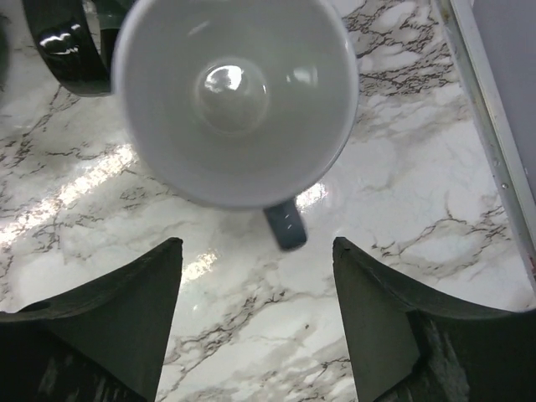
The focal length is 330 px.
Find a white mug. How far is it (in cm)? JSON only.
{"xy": [237, 91], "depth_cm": 17.5}
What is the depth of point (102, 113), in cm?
16.9
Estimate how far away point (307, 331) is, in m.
0.219
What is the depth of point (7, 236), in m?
0.178
